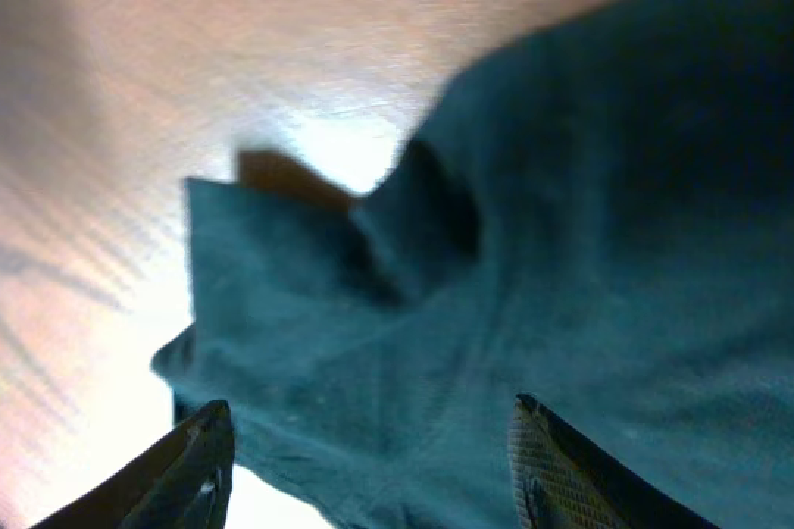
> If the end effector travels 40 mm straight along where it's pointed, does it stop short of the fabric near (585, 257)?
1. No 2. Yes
2. Yes
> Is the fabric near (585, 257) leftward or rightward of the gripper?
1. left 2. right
2. right
